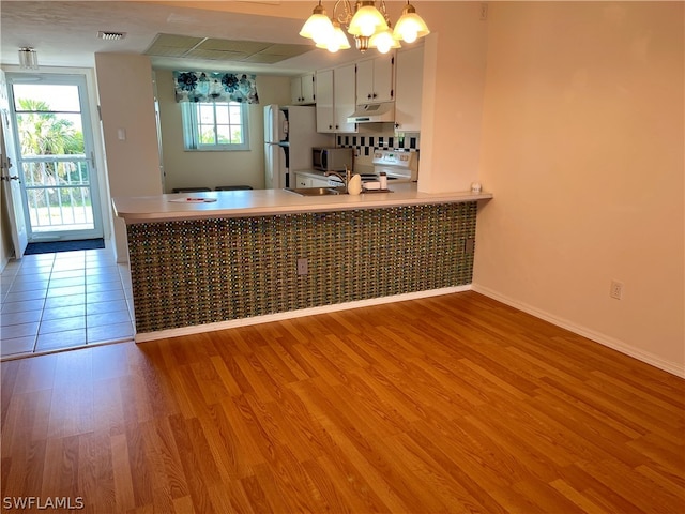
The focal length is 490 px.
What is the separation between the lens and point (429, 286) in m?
4.09

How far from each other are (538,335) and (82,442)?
8.94 ft

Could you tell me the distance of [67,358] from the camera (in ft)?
9.61

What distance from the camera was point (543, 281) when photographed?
11.6 feet

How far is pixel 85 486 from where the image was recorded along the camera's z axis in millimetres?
1857

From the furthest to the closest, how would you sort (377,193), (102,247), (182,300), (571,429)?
(102,247) → (377,193) → (182,300) → (571,429)

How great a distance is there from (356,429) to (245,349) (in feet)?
3.56

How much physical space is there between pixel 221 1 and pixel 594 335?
3.11 m

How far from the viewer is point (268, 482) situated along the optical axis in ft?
6.20

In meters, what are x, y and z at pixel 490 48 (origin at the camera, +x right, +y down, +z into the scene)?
(1.12, -1.58, 3.69)

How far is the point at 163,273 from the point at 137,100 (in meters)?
2.45

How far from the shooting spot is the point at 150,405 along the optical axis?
95.4 inches

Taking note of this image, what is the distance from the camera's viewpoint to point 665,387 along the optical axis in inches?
103

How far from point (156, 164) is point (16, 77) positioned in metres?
2.08

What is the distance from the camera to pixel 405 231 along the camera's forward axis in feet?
12.6

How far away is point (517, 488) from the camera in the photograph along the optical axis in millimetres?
1865

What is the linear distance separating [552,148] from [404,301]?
5.18ft

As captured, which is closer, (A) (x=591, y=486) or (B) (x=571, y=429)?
(A) (x=591, y=486)

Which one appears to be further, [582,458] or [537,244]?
[537,244]

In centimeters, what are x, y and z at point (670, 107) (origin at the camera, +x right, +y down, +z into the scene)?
(175, -80, 261)

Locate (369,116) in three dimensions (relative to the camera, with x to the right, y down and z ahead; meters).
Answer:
(0.26, -1.34, 4.63)

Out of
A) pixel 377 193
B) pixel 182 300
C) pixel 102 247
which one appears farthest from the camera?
pixel 102 247

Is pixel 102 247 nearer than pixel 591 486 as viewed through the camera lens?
No
